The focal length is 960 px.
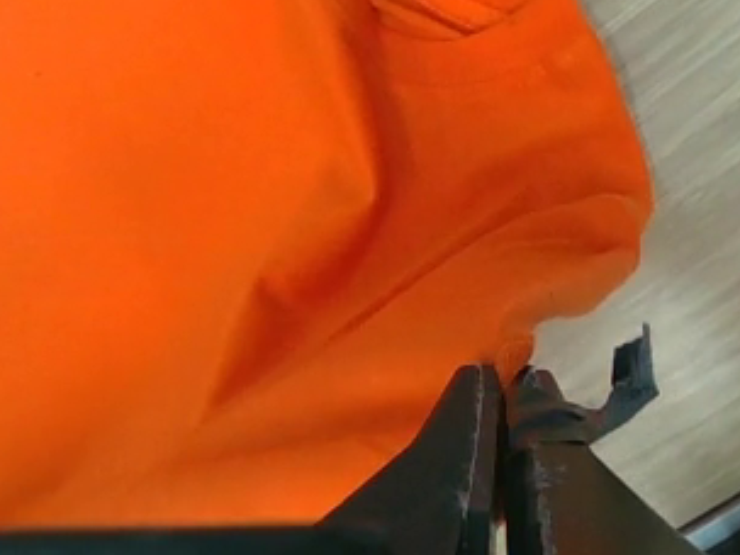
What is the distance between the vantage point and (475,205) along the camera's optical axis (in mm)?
354

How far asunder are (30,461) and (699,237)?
0.310 metres

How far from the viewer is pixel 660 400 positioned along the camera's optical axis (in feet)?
1.130

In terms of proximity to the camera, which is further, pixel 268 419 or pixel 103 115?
pixel 103 115

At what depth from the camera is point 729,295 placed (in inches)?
12.97

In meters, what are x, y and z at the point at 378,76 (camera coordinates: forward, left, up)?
(0.360, -0.004, 0.075)

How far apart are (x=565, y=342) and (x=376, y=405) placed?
74 millimetres

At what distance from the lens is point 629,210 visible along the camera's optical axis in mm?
329

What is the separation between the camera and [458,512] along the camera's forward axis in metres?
0.086

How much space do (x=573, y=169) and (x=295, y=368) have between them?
12.9 cm

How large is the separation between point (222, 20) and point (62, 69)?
0.078 m

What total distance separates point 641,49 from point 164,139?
0.641ft

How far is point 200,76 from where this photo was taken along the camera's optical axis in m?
0.394

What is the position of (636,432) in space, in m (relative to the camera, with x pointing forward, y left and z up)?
(0.350, -0.101, -0.058)

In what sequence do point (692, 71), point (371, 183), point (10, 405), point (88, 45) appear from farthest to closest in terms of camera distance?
point (10, 405) → point (88, 45) → point (371, 183) → point (692, 71)

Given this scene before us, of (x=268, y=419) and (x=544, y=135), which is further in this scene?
(x=268, y=419)

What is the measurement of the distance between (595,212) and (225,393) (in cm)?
16.2

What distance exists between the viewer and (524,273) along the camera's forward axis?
335mm

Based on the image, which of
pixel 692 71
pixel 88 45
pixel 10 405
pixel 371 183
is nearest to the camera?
pixel 692 71

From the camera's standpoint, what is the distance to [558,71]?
0.337 metres

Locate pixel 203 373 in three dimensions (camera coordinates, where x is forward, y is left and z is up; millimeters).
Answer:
(395, 65, -38)

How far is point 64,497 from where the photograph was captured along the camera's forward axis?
0.445m

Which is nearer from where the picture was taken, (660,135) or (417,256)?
(660,135)
